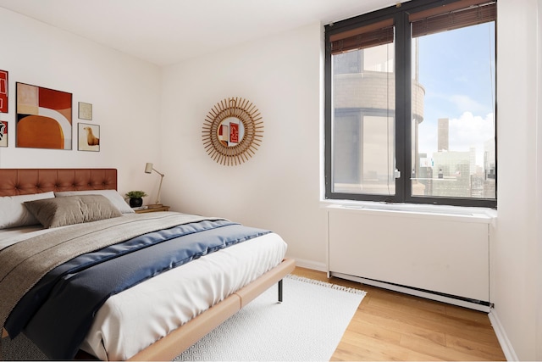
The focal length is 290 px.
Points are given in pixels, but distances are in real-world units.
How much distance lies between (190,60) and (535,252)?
149 inches

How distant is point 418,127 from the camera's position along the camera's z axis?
2.50m

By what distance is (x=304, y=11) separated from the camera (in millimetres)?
2641

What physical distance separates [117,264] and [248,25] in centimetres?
252

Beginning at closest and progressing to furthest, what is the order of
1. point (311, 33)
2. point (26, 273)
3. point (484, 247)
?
point (26, 273), point (484, 247), point (311, 33)

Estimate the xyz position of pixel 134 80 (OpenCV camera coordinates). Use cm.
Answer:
(-172, -126, 364)

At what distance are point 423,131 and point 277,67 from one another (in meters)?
1.58

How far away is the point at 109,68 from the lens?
11.1 feet

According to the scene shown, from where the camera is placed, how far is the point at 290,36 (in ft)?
9.78

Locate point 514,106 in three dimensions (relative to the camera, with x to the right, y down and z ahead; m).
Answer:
(1.31, -0.40, 1.55)

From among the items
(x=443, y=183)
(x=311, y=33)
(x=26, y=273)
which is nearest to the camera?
(x=26, y=273)

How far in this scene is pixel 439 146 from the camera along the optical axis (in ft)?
7.90

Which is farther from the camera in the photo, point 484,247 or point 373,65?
point 373,65

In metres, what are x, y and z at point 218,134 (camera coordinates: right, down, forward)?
(-0.63, -0.55, 3.43)

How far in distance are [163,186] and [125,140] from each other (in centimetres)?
79

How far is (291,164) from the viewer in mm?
3002

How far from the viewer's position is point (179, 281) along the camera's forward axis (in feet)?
4.34

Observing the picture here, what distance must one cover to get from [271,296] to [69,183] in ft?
7.82

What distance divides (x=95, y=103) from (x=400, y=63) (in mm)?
3189

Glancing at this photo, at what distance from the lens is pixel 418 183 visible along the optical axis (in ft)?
8.20

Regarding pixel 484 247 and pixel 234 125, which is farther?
pixel 234 125

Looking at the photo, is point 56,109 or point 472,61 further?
point 56,109

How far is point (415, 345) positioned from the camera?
1649 millimetres
